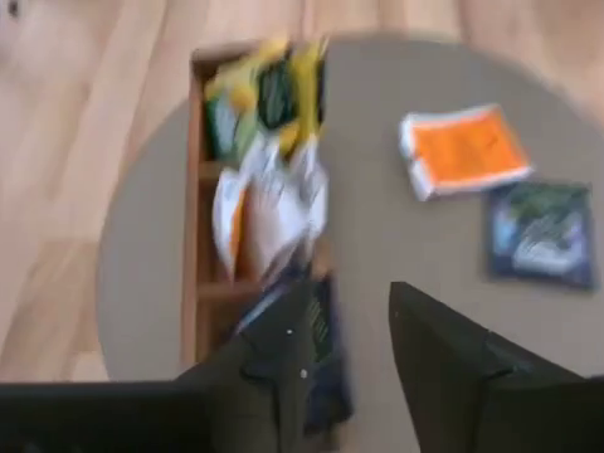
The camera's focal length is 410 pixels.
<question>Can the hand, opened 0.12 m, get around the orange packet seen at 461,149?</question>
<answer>yes</answer>
